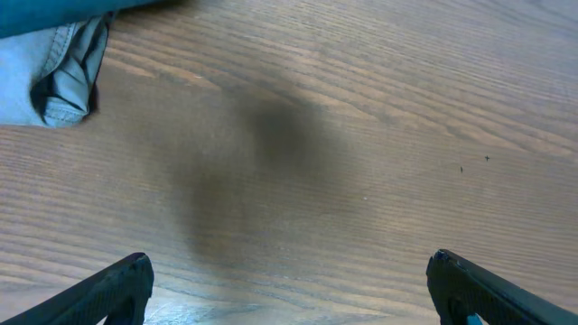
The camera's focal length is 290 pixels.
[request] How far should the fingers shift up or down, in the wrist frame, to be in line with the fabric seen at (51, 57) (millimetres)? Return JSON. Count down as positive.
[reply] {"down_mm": -48}
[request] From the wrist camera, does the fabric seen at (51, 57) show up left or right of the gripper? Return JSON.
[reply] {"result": "left"}
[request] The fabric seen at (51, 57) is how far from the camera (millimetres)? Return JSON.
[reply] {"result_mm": 213}
